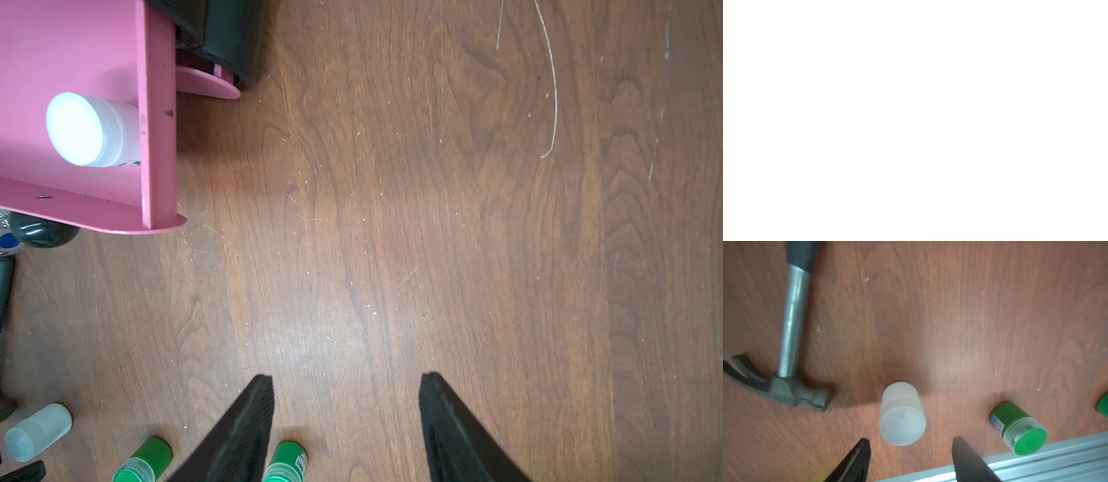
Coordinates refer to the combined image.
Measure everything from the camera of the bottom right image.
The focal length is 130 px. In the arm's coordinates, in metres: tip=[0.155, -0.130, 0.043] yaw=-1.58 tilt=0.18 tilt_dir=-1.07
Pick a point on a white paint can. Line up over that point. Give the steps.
White paint can: pixel (902, 418)
Spot straight below the gripper: (913, 440)
Error right in the picture ~ -0.007 m
Error up in the picture ~ 0.018 m
Picture right, in the arm's axes = (cos(yaw), sin(yaw)) = (cos(-1.58), sin(-1.58)) = (-0.009, -1.000)
Picture up, in the arm's axes = (-sin(yaw), cos(yaw)) = (1.000, -0.009)
Move = error right * picture right + error up * picture up = -0.007 * (-0.009, -1.000) + 0.018 * (1.000, -0.009) = (0.018, 0.007) m
Target = tip + move = (0.155, -0.130) + (0.018, 0.007) = (0.173, -0.123) m
Length of the move = sqrt(0.018**2 + 0.007**2) = 0.019 m
Lined up to begin with (within 0.02 m)? 0.019 < 0.02, so yes
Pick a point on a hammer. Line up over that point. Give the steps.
Hammer: pixel (792, 324)
Spot straight below the gripper: (913, 440)
Error right in the picture ~ -0.069 m
Error up in the picture ~ 0.073 m
Picture right, in the arm's axes = (cos(yaw), sin(yaw)) = (cos(-1.58), sin(-1.58)) = (-0.009, -1.000)
Picture up, in the arm's axes = (-sin(yaw), cos(yaw)) = (1.000, -0.009)
Move = error right * picture right + error up * picture up = -0.069 * (-0.009, -1.000) + 0.073 * (1.000, -0.009) = (0.074, 0.068) m
Target = tip + move = (0.155, -0.130) + (0.074, 0.068) = (0.229, -0.062) m
Length of the move = sqrt(0.074**2 + 0.068**2) = 0.100 m
Lined up to begin with (within 0.02 m)? 0.100 >= 0.02, so no
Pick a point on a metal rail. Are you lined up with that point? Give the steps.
Metal rail: pixel (1044, 462)
Spot straight below the gripper: (913, 440)
Error right in the picture ~ 0.195 m
Error up in the picture ~ -0.111 m
Picture right, in the arm's axes = (cos(yaw), sin(yaw)) = (cos(-1.58), sin(-1.58)) = (-0.009, -1.000)
Picture up, in the arm's axes = (-sin(yaw), cos(yaw)) = (1.000, -0.009)
Move = error right * picture right + error up * picture up = 0.195 * (-0.009, -1.000) + (-0.111) * (1.000, -0.009) = (-0.113, -0.194) m
Target = tip + move = (0.155, -0.130) + (-0.113, -0.194) = (0.042, -0.324) m
Length of the move = sqrt((-0.113)**2 + (-0.194)**2) = 0.225 m
Lined up (within 0.02 m)? 0.225 >= 0.02, so no
